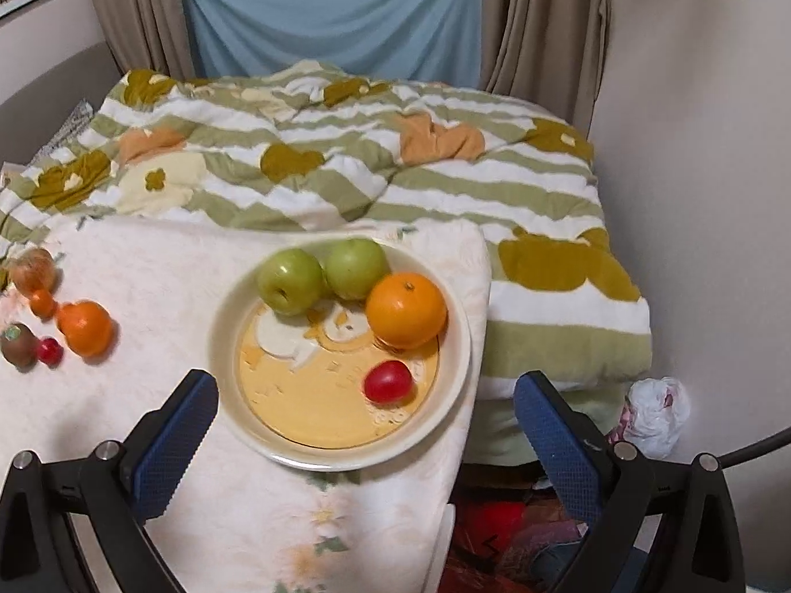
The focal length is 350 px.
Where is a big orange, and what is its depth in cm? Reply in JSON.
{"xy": [406, 309], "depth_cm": 24.1}
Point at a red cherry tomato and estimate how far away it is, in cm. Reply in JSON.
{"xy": [390, 381], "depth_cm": 23.1}
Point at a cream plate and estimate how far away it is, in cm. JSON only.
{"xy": [240, 303], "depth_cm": 28.7}
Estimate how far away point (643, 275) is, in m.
0.64
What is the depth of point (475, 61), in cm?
118.9
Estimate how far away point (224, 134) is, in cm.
87.1
